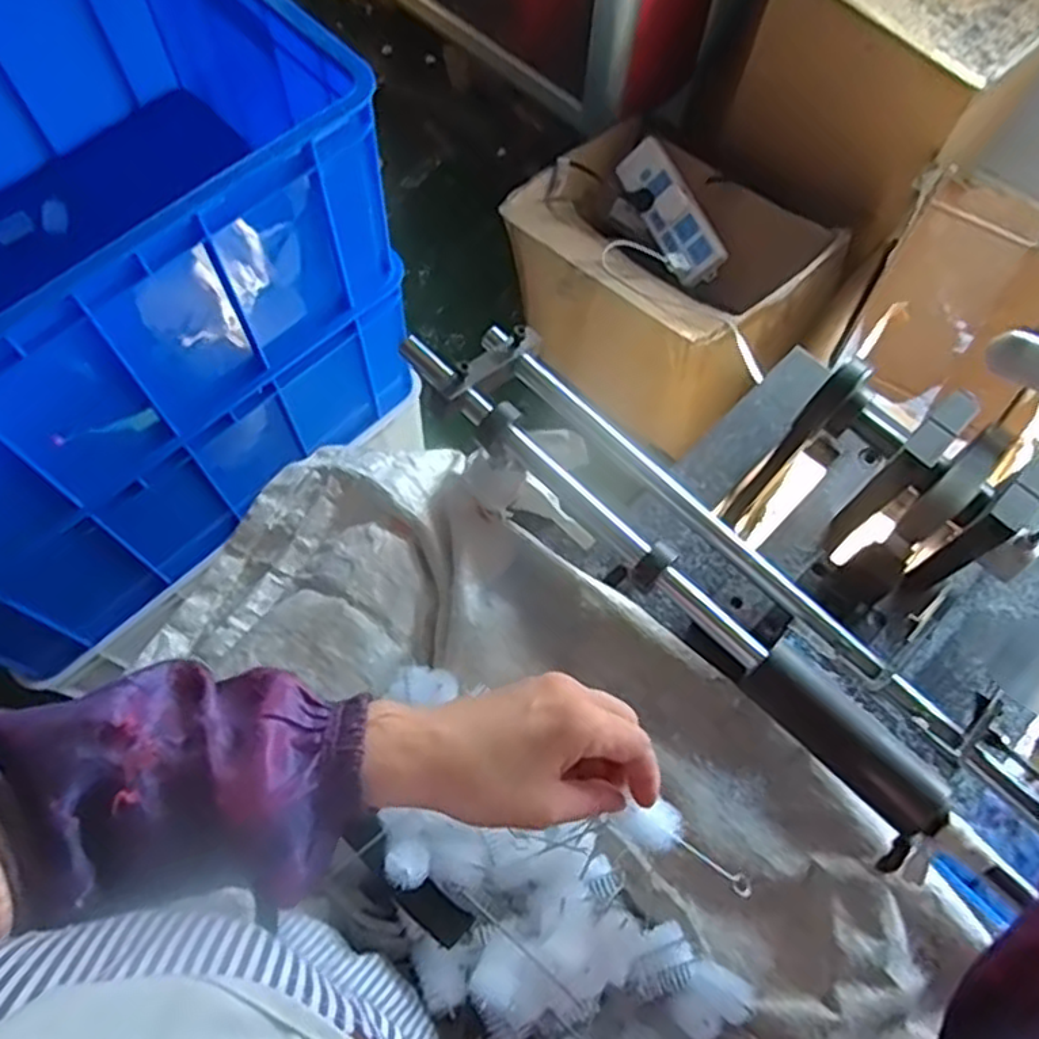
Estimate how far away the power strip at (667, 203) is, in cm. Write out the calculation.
Opposite edges: (632, 150), (709, 279)
True size ≈ 23.2 cm
Size in the image = √((709 - 632)² + (279 - 150)²) = 150 px
Focal length ≈ 830 px
Depth = focal length × true size / size in the image = 830 × 23.2 / 150 = 128.4 cm
